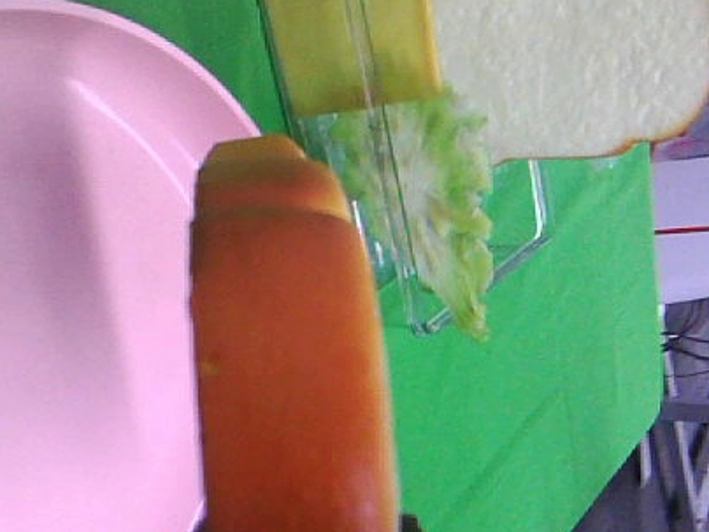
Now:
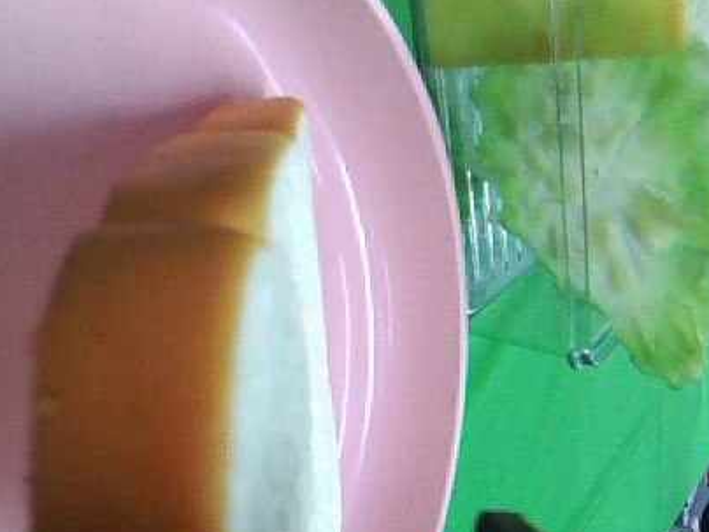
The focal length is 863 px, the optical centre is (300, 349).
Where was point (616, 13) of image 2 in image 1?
[400, 70]
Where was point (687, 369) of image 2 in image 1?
[474, 324]
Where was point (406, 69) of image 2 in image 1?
[238, 119]
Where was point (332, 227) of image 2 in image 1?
hidden
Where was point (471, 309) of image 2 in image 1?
hidden
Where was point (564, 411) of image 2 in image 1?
[456, 388]
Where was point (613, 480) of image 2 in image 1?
[519, 451]
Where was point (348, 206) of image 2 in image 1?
hidden
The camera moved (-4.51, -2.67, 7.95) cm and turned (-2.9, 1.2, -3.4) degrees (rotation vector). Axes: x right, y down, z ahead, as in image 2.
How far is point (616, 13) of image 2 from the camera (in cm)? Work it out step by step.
Same point in image 1: (400, 70)
Lens distortion: small
With the camera's turn undone = (400, 70) rotated by (2.9, -1.2, 3.4) degrees = (401, 28)
Disparity in x = 401 − 616 = -215 px
Pixels from centre = 401 − 300 = 101 px
Depth = (focal length × move right − pixels from centre × move ahead) / disparity = (863 × (-4.51) − 101 × 7.95) / (-215) = (-3892.13 − 802.95) / (-215) = -4695.08 / (-215) = 21.8 cm
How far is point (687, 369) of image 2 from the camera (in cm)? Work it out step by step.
Same point in image 1: (474, 324)
Lens distortion: small
With the camera's turn undone = (474, 324) rotated by (2.9, -1.2, 3.4) degrees = (458, 290)
Disparity in x = 458 − 687 = -229 px
Pixels from centre = 458 − 300 = 158 px
Depth = (focal length × move right − pixels from centre × move ahead) / disparity = (863 × (-4.51) − 158 × 7.95) / (-229) = (-3892.13 − 1256.1) / (-229) = -5148.23 / (-229) = 22.5 cm
